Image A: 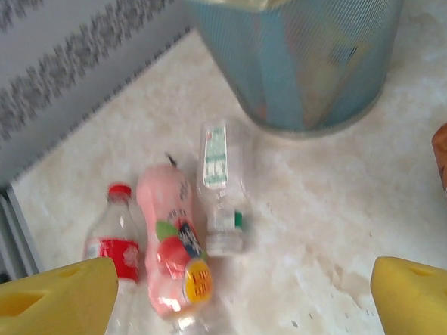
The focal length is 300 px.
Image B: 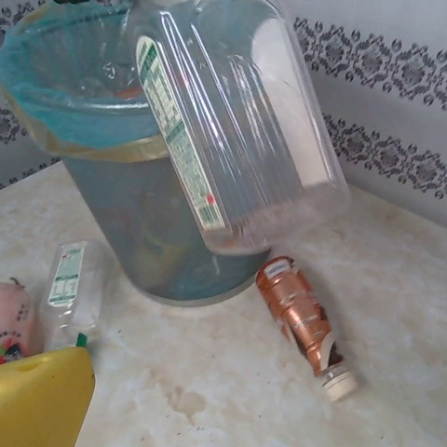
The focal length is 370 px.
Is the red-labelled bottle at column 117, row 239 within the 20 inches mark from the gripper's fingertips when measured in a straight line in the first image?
yes
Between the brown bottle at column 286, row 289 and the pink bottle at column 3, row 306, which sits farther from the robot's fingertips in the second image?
pink bottle
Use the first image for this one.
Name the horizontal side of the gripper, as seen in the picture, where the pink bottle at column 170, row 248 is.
left
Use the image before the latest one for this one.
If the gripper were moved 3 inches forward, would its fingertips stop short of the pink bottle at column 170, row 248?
yes
